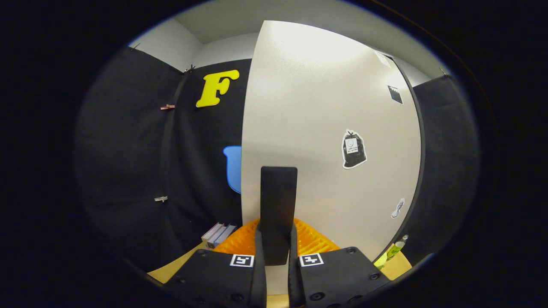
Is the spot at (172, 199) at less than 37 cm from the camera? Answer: no
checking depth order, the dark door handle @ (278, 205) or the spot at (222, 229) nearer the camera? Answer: the dark door handle @ (278, 205)
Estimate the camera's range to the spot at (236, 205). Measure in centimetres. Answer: ~76.5 cm
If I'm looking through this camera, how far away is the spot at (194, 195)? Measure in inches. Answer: ~30.6 in
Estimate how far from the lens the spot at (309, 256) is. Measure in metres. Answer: ~0.063 m
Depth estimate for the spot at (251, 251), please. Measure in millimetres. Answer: ~78 mm
